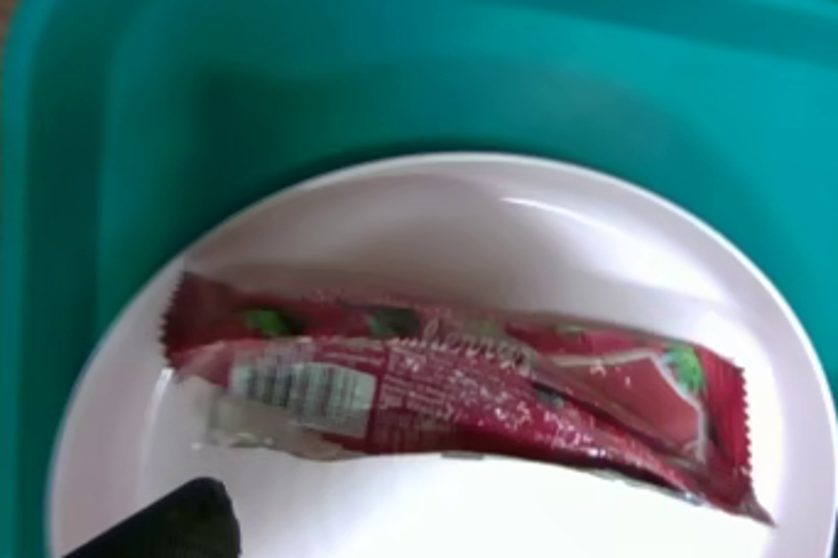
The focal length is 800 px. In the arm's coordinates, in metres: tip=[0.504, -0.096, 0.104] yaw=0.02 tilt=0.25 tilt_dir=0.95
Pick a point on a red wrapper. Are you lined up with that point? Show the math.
Red wrapper: pixel (393, 375)
Going straight down, the gripper lands at: (471, 279)
Error right in the picture ≈ -0.018 m
Error up in the picture ≈ -0.010 m
Picture right, in the arm's axes = (cos(yaw), sin(yaw)) = (cos(0.02), sin(0.02)) = (1.000, 0.020)
Picture up, in the arm's axes = (-sin(yaw), cos(yaw)) = (-0.020, 1.000)
Move = error right × picture right + error up × picture up = -0.018 × (1.000, 0.020) + (-0.010) × (-0.020, 1.000) = (-0.018, -0.010) m
New position = tip + move = (0.504, -0.096) + (-0.018, -0.010) = (0.486, -0.106) m
Length of the move = √((-0.018)² + (-0.010)²) = 0.021 m
Lined up (within 0.02 m)? 0.021 ≥ 0.02, so no
